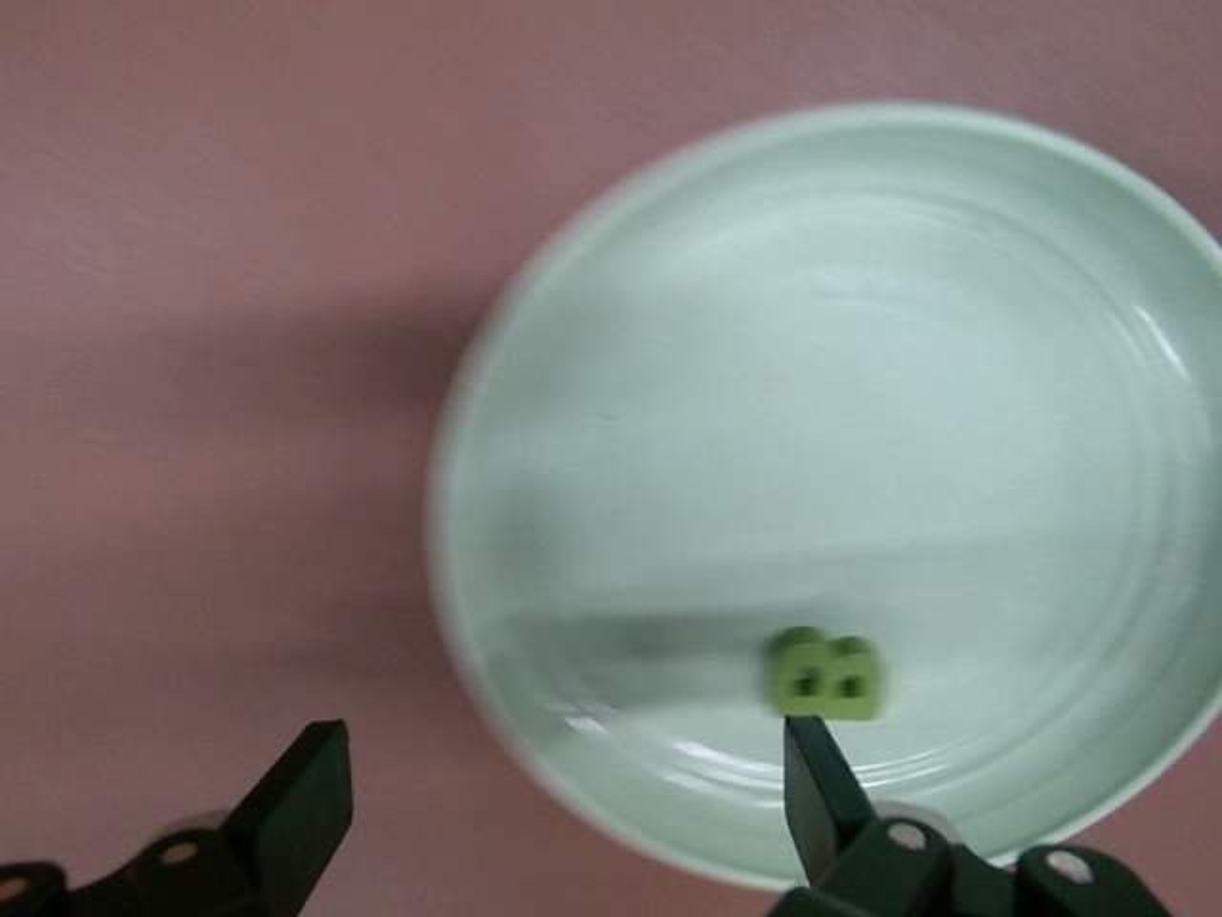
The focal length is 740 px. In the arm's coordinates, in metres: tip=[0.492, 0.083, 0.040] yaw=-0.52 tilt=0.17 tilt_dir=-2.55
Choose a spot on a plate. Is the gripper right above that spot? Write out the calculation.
Plate: pixel (867, 373)
Spot straight below the gripper: (585, 642)
Gap right in the picture ≈ 0.070 m
Gap up in the picture ≈ 0.072 m
Picture right, in the arm's axes = (cos(yaw), sin(yaw)) = (cos(-0.52), sin(-0.52)) = (0.868, -0.497)
Picture up, in the arm's axes = (-sin(yaw), cos(yaw)) = (0.497, 0.868)
Move = gap right * picture right + gap up * picture up = 0.070 * (0.868, -0.497) + 0.072 * (0.497, 0.868) = (0.097, 0.028) m
Target = tip + move = (0.492, 0.083) + (0.097, 0.028) = (0.589, 0.111) m
Length of the move = sqrt(0.097^2 + 0.028^2) = 0.101 m
Lined up (within 0.02 m)? 0.101 >= 0.02, so no
